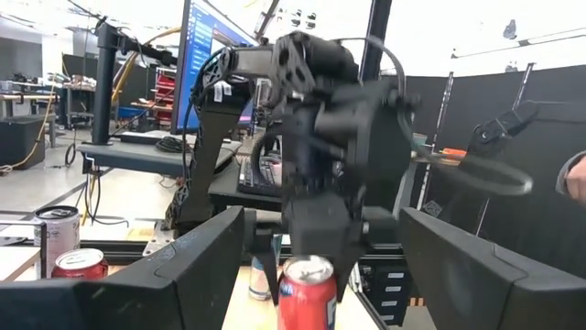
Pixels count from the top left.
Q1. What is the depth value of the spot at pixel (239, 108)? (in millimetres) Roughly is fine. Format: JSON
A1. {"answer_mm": 515}

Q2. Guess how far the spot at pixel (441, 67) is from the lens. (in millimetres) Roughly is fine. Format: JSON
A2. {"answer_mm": 4004}

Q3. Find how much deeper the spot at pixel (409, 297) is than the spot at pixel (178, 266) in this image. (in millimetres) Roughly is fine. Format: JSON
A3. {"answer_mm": 755}

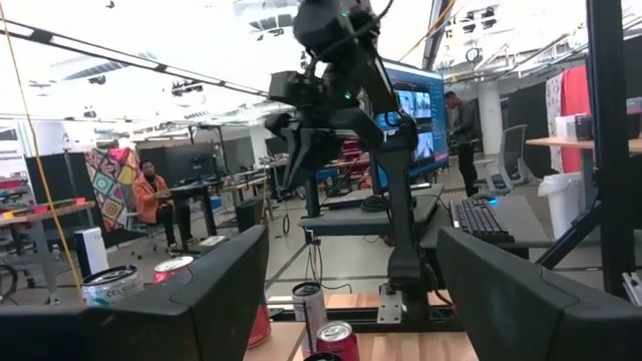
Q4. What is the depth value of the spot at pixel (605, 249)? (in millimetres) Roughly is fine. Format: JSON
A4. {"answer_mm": 569}

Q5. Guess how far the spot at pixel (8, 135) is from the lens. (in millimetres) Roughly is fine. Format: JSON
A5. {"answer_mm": 4356}

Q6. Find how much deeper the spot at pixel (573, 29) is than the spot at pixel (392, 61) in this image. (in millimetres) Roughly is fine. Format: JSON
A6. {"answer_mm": 3148}

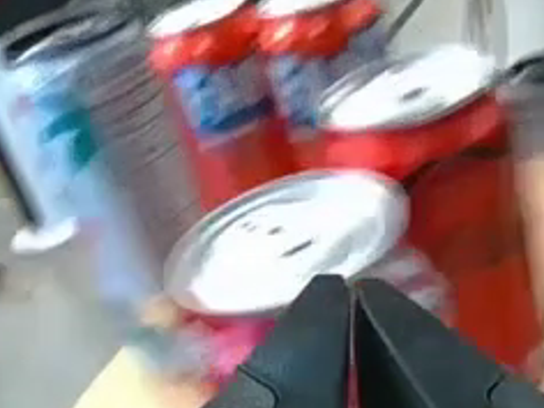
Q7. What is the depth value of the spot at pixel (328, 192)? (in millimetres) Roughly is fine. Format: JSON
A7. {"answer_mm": 185}

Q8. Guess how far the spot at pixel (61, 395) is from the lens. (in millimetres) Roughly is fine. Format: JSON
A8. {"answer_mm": 1982}

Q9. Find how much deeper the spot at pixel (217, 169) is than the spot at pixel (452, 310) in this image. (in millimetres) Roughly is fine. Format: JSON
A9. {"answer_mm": 178}

